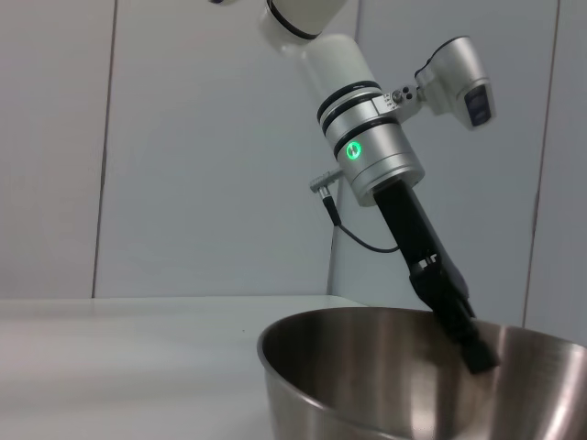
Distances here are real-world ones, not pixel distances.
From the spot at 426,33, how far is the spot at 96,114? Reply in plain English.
I'd say 50 centimeters.
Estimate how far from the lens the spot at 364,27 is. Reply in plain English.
I'd estimate 98 centimeters.
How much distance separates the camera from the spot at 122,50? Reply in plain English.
That's 80 centimeters.
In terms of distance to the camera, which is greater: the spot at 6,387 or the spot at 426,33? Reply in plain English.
That would be the spot at 426,33.
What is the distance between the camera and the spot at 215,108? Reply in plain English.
Looks like 88 centimeters.
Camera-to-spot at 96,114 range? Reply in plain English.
The spot at 96,114 sits about 79 centimeters away.
